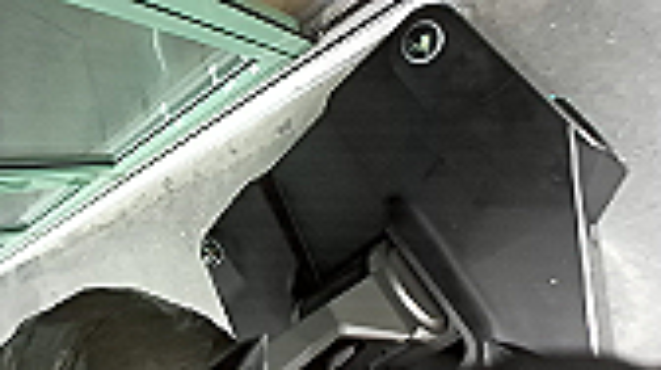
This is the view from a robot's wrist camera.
Along the camera's viewing axis, the grey floor at (127, 222) is 1411 millimeters out.
Looking through the camera, pixel (399, 135) is about 486 millimeters away.
The distance from the camera to pixel (253, 210) comes out to 668 millimeters.
From where the picture was taken, pixel (411, 186) is about 480 millimeters away.
The real-world distance between the grey floor at (127, 222) and pixel (399, 135) is approximately 1306 millimeters.
